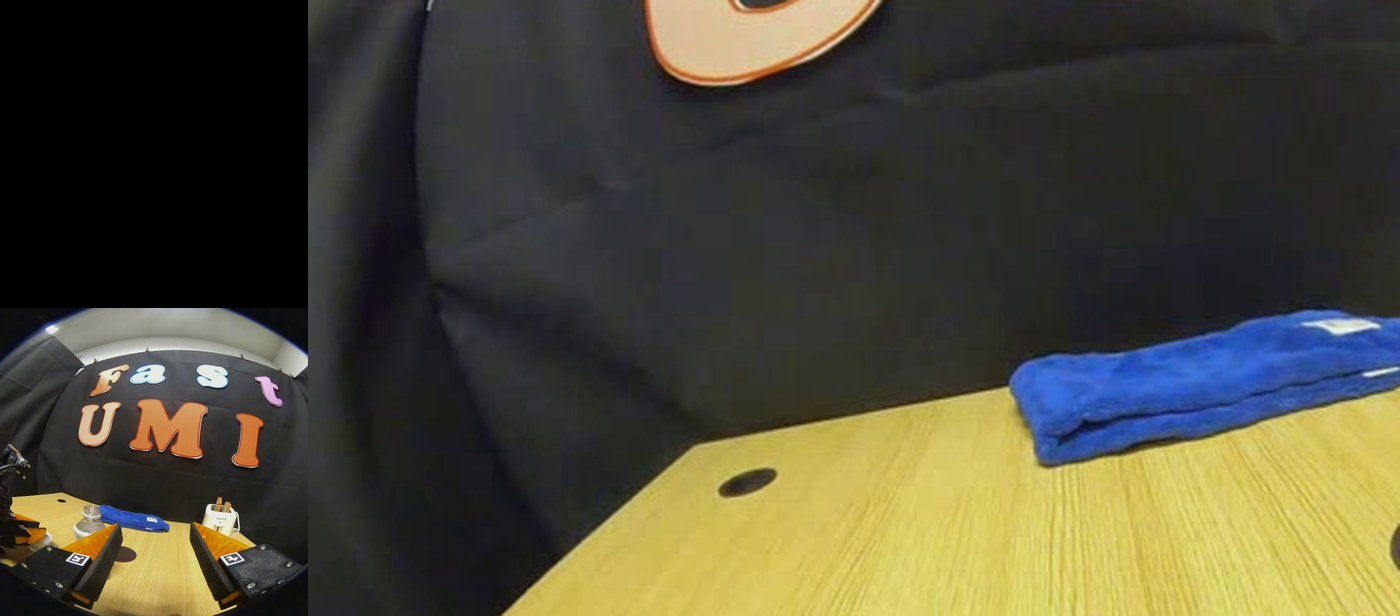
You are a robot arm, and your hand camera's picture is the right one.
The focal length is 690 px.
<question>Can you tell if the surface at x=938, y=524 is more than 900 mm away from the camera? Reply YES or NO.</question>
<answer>NO.</answer>
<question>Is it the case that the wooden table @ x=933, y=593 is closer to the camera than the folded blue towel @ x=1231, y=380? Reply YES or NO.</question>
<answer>YES.</answer>
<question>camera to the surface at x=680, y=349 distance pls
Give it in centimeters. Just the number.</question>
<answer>73.7</answer>
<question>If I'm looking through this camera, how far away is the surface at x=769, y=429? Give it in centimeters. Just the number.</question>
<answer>74.6</answer>
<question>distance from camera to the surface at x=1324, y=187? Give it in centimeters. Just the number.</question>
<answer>49.7</answer>
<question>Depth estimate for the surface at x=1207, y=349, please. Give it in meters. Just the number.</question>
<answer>0.519</answer>
